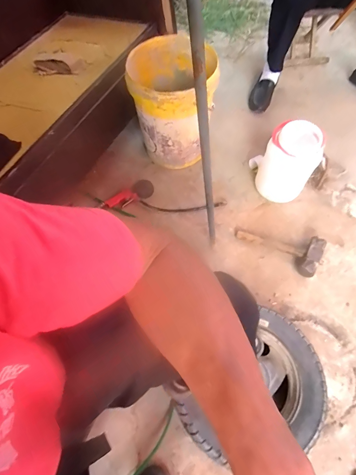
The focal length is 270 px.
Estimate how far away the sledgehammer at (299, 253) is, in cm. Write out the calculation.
Edges: (235, 228), (318, 263)
Physical size across the view ≈ 32.1 cm
Size in the image = √((318 - 235)² + (263 - 228)²) = 90 px
Depth = focal length · physical size / size in the image = 270 · 32.1 / 90 = 96.3 cm
